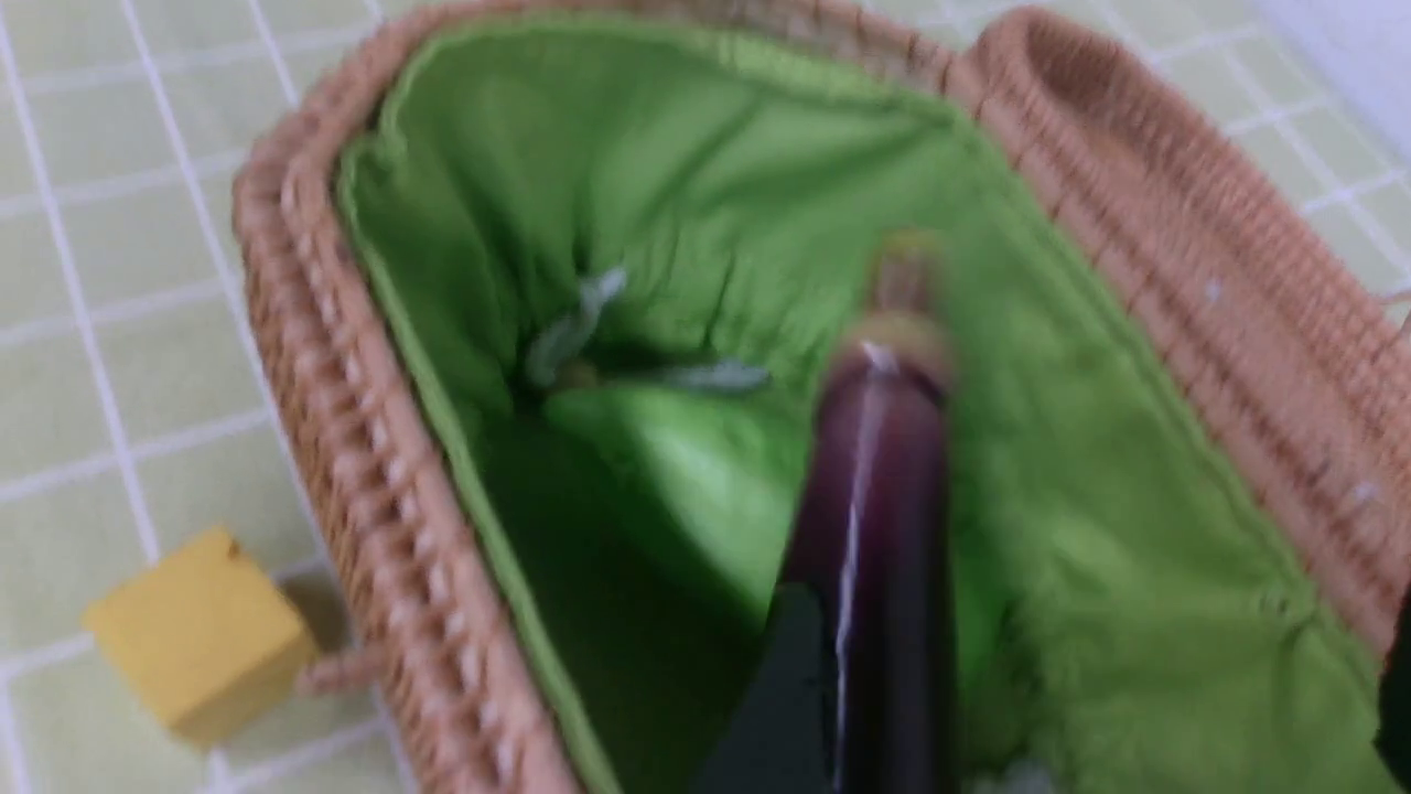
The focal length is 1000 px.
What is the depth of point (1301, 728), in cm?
19.8
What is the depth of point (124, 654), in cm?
21.9
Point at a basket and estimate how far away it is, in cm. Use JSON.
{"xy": [365, 528], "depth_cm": 16.3}
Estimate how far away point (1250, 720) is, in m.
0.209
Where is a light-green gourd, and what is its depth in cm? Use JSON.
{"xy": [685, 475], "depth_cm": 24.6}
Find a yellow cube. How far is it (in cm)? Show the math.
Location: (198, 635)
Opposite edges: (154, 565), (260, 713)
Apparent size = sqrt((260 - 154)**2 + (713 - 565)**2) = 182 px
True size ~ 4.4 cm
Distance from the camera = focal length * true size / apparent size = 1000 * 4.4 / 182 = 24.2 cm
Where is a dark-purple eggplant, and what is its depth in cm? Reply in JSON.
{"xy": [883, 528], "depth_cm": 12.4}
